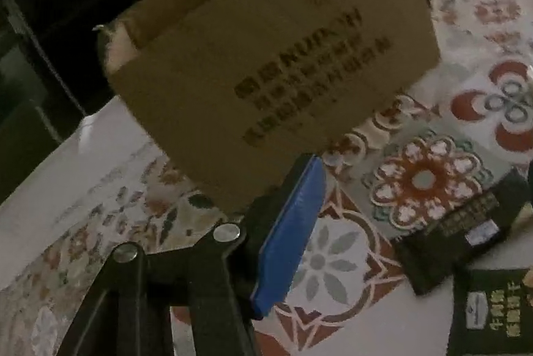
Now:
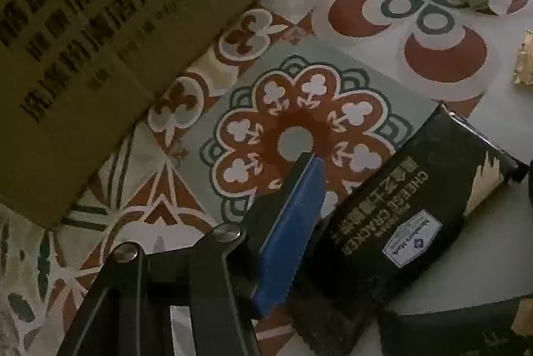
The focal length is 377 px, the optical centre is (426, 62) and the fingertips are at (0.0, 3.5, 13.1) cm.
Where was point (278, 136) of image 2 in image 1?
[414, 175]
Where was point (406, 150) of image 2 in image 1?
[490, 189]
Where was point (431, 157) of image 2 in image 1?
[502, 194]
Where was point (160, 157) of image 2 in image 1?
[331, 180]
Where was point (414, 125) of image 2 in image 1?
[494, 175]
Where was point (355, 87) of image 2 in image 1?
[463, 151]
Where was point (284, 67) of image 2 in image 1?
[421, 135]
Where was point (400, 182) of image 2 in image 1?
[482, 204]
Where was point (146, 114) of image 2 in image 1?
[321, 153]
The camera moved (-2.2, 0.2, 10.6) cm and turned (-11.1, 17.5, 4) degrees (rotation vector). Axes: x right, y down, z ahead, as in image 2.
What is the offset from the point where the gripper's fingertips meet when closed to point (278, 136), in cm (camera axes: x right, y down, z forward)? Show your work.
In image 1: (414, 175)
Lens distortion: noticeable, but triangulation still works here
Corrected for the turn = (414, 175) rotated by (11.1, -17.5, -4) degrees = (302, 107)
Shift in y = 107 − 136 = -29 px
Pixels from centre = 107 − 62 = 45 px
Depth = (focal length × move down − pixels from centre × move ahead) ÷ shift = (377 × 0.2 − 45 × 10.6) ÷ (-29) = (75.4 − 477) ÷ (-29) = -401.6 ÷ (-29) = 13.8 cm
Right of the camera ≈ -5.8 cm
Down from the camera ≈ 2.9 cm
Offset = (right, down, depth) − fingertips = (-5.8, 2.9, 13.8) − (0.0, 3.5, 13.1) = (-5.8, -0.6, 0.7) cm
Would the fingertips close on that exact spot? no
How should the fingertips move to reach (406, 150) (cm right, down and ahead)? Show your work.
In image 1: (490, 189)
Lens distortion: too large to triangulate
Estimated depth ≈ 12.0 cm
Right of the camera = (x − centre x) × depth ÷ focal length = (406 − 426) × 12.0 ÷ 377 = -0.6 cm
Down from the camera = (y − centre y) × depth ÷ focal length = (150 − 62) × 12.0 ÷ 377 = 2.8 cm
Offset = (right, down, depth) − fingertips = (-0.6, 2.8, 12.0) − (0.0, 3.5, 13.1) = (-0.6, -0.7, -1.1) cm
Would the fingertips close on that exact spot? yes
